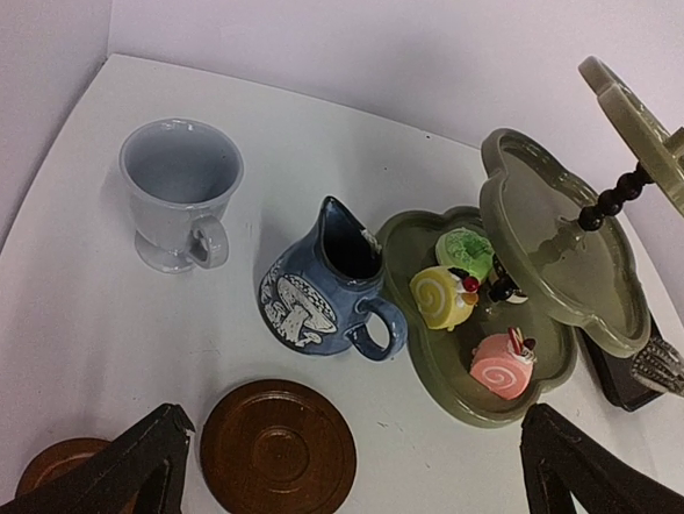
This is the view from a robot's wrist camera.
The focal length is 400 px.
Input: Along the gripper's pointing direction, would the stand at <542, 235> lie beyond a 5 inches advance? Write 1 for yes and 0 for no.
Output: 1
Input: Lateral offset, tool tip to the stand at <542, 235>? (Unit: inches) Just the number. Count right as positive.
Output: 6.0
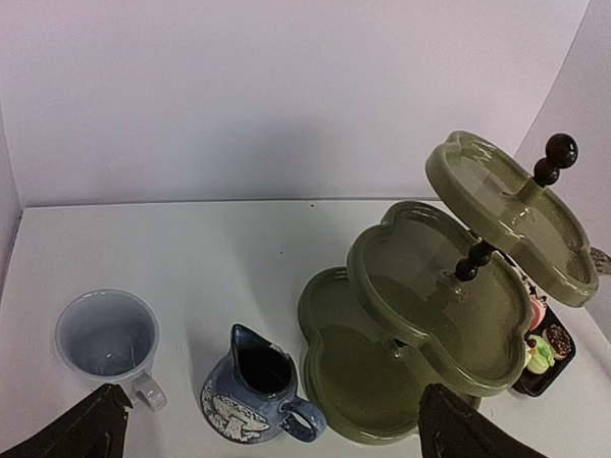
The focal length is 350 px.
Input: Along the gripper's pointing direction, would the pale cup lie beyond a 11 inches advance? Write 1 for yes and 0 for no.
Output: 0
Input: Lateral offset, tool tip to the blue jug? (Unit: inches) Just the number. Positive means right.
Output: -0.6
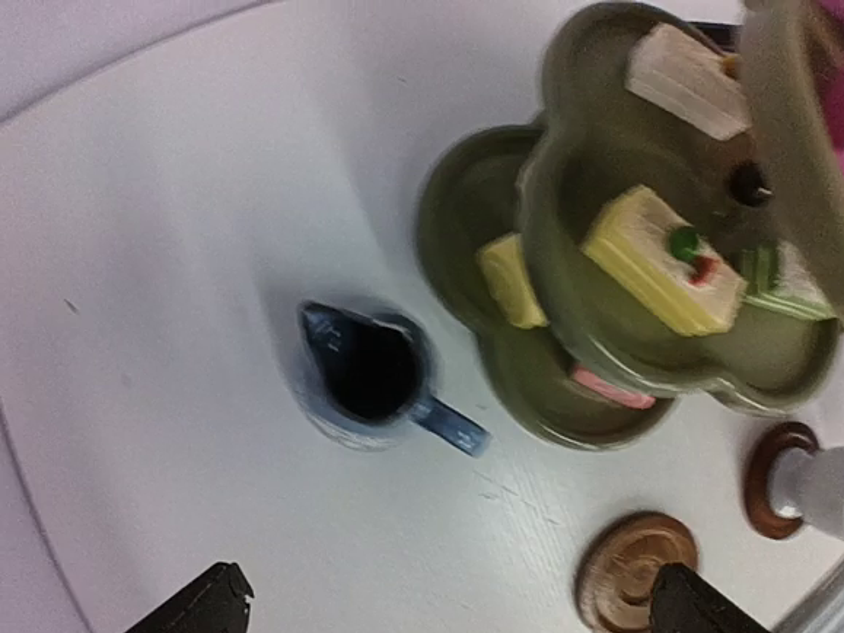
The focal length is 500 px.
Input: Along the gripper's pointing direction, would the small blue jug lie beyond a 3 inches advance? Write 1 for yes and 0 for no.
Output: 1
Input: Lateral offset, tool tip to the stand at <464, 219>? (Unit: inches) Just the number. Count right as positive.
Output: 0.3
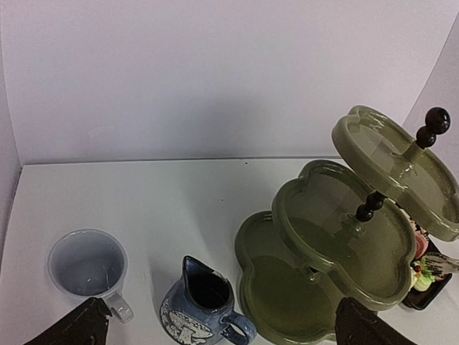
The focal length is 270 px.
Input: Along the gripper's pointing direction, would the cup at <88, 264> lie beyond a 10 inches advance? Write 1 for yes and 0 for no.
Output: 0
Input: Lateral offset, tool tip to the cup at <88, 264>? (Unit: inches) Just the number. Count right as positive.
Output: -6.4
